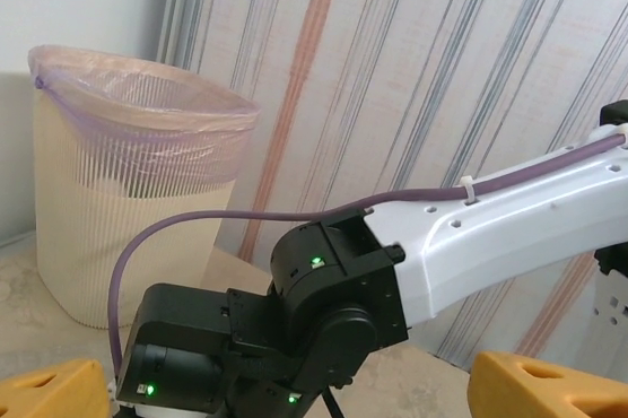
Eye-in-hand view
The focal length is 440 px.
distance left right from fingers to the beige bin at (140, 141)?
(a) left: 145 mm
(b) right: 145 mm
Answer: (a) left: 145 mm
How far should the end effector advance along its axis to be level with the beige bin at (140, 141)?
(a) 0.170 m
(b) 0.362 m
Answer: (b) 0.362 m
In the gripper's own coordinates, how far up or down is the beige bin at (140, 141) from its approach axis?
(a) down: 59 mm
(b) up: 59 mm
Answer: (a) down: 59 mm
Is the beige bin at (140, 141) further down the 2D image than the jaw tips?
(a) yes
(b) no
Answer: (b) no
